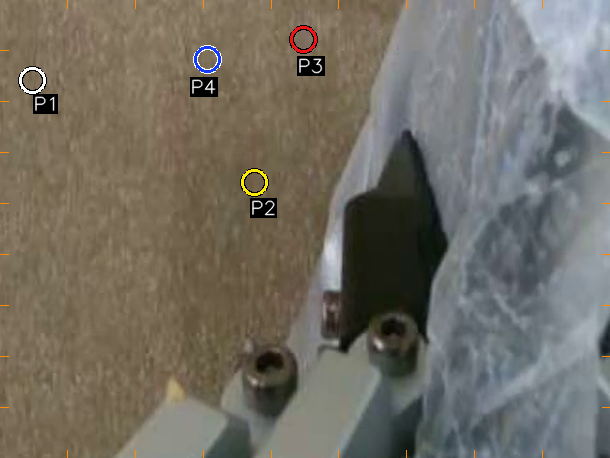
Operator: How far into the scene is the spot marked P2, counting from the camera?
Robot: 38.4cm
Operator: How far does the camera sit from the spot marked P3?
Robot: 40.7cm
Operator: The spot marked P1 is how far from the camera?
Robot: 38.1cm
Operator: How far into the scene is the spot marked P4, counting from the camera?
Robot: 39.6cm
